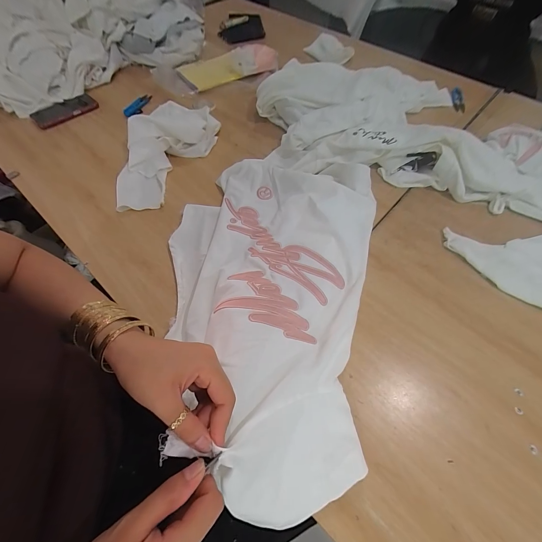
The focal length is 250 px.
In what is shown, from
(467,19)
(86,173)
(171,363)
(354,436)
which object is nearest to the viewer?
(171,363)

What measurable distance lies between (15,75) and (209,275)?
855 millimetres

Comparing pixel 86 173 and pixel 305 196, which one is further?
pixel 86 173

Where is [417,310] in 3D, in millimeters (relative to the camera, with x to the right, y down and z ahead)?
(249, 66, 420)

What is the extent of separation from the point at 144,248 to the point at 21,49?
76.4 centimetres

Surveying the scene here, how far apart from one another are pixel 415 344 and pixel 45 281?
49.8 cm

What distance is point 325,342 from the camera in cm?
34.8

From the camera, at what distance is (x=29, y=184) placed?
569mm

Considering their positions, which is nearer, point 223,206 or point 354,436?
point 354,436

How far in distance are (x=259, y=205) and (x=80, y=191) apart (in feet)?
1.332

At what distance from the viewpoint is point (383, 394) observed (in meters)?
0.356

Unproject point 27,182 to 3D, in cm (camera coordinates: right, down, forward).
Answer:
(-56.1, -20.3, 57.1)

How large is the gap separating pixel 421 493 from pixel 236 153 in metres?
0.738

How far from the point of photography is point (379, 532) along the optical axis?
28.5 cm

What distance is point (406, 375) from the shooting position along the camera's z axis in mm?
369

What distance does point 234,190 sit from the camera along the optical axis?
0.542m

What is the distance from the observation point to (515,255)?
0.451m

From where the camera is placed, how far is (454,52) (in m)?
1.014

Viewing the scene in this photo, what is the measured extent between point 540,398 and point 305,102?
2.424 ft

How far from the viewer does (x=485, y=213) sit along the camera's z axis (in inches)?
20.52

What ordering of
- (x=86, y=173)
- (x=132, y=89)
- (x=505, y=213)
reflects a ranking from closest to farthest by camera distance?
(x=505, y=213) < (x=86, y=173) < (x=132, y=89)

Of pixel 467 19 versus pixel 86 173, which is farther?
pixel 467 19

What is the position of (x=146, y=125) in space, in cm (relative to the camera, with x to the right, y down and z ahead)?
(-28.4, -33.4, 56.9)
